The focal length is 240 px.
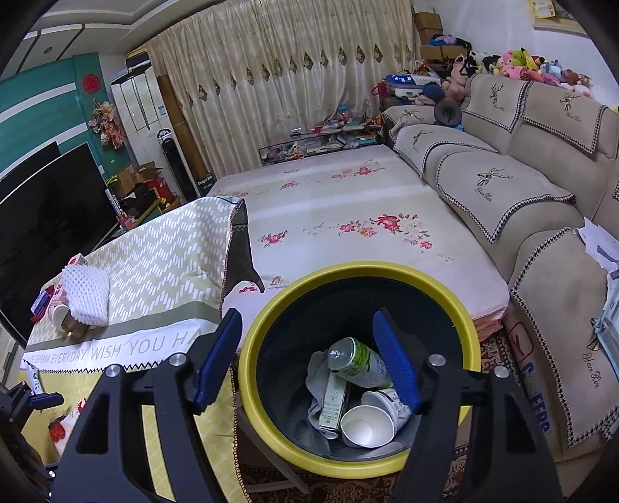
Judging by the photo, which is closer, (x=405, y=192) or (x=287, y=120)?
(x=405, y=192)

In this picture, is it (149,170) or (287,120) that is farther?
(287,120)

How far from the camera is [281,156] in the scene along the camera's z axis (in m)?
2.338

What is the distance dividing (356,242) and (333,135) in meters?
1.622

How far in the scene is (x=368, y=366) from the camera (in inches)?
11.50

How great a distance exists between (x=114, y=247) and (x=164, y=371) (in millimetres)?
455

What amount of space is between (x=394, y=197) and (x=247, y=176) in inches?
60.47

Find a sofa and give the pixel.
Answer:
(542,174)

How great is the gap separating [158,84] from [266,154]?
62.41 inches

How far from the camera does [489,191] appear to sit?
705mm

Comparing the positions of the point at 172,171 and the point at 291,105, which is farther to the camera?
the point at 291,105

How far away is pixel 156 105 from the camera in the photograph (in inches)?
69.69

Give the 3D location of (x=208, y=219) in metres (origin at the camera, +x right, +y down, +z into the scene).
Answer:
(-0.165, -0.056, 0.372)

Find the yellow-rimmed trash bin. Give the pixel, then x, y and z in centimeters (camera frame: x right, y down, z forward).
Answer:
[457, 302], at (15.2, 5.0, 20.3)

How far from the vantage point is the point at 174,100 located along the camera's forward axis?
2027 mm

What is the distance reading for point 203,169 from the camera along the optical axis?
2548mm

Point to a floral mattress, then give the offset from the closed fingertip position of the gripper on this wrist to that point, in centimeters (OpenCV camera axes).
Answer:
(348, 216), offset (21.6, -23.0, 110.6)

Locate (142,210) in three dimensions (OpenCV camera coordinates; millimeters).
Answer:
(-1475, -382, 1743)

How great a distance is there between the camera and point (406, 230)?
104.5 centimetres

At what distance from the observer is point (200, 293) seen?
23.8cm

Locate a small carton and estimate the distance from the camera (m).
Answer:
[332,398], 0.311 m

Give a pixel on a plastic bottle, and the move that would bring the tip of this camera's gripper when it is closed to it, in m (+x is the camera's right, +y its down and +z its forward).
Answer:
(356, 361), offset (0.063, 0.105, 0.154)

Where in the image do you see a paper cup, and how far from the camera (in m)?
[369,423], 0.249 m
